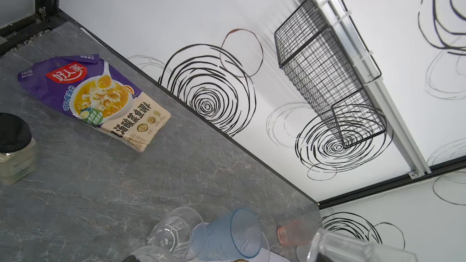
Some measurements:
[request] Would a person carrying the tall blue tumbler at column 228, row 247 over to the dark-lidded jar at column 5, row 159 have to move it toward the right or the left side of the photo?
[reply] left
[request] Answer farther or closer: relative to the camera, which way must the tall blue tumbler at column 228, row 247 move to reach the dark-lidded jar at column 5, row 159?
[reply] closer
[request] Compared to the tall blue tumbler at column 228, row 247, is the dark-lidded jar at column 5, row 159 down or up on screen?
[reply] up
